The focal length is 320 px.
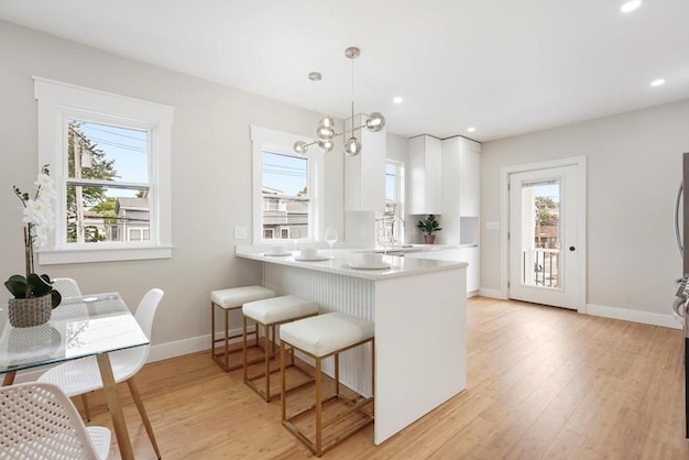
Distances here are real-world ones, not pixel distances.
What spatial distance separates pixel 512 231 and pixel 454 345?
3622mm

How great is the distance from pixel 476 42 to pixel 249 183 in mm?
2529

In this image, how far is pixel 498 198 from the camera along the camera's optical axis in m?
5.39

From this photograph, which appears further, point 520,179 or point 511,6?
point 520,179

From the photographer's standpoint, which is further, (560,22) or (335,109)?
(335,109)

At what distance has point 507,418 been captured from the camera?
2.02 metres

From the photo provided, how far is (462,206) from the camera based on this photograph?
525 centimetres

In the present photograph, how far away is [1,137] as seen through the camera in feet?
7.54

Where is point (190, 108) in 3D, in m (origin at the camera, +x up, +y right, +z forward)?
(1.21, -1.52, 3.13)

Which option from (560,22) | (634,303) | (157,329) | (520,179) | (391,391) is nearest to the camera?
(391,391)

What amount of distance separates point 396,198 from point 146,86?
3741 millimetres

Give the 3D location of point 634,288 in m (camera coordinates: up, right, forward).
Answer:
(-0.76, 3.72, 4.07)

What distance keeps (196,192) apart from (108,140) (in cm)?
84

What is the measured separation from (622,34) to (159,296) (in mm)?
3812

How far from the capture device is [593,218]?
4.39m

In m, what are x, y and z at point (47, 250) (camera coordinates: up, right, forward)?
(-0.16, -2.30, 2.44)

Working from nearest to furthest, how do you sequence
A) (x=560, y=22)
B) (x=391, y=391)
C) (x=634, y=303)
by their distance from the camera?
(x=391, y=391) < (x=560, y=22) < (x=634, y=303)

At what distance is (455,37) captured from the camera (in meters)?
2.52

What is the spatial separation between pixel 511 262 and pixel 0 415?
5.74 metres

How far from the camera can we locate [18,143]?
7.72 ft

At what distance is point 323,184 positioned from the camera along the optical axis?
4137 millimetres

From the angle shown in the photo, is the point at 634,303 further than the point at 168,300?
Yes

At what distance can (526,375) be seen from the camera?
2.60 m
